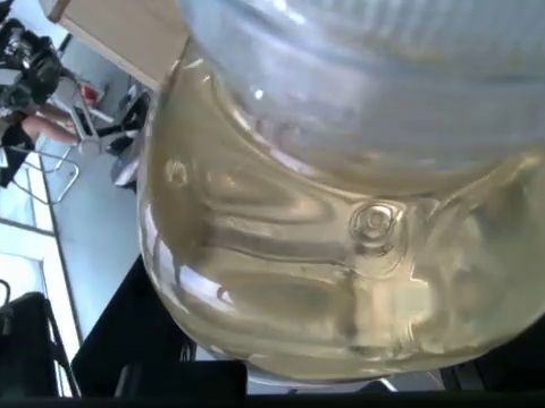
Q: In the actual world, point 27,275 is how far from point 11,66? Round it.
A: 185 cm
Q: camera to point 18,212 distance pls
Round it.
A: 313 cm
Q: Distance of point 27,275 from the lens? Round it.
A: 272 cm
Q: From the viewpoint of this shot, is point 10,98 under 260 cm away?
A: yes
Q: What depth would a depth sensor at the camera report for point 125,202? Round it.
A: 236 cm
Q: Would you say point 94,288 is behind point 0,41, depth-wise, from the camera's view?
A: yes
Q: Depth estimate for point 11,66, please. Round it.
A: 146 cm
